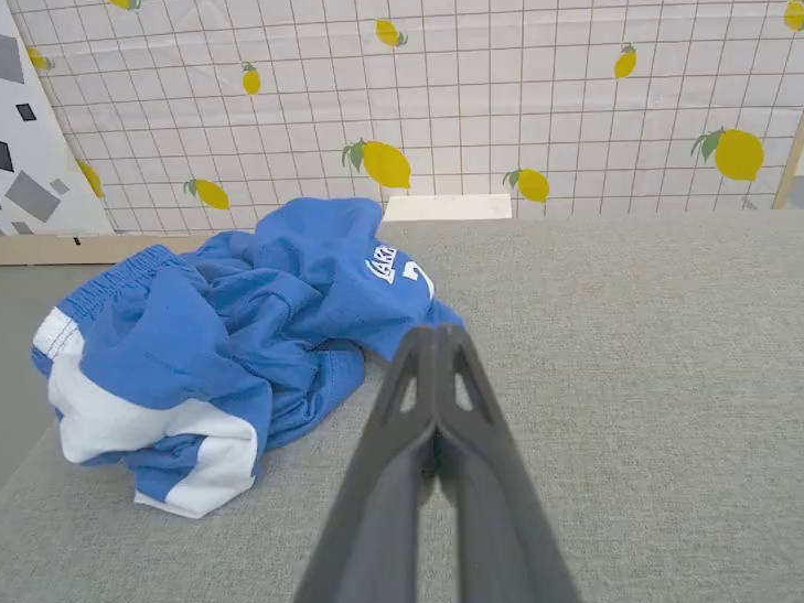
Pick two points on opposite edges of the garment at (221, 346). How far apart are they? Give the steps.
True size ≈ 19.3 cm
Edges: (66, 457), (374, 238)
Apparent size = √((374 − 66)² + (457 − 238)²) = 378 px
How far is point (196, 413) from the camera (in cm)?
25.2
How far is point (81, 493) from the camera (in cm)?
28.3
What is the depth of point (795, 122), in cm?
82.9
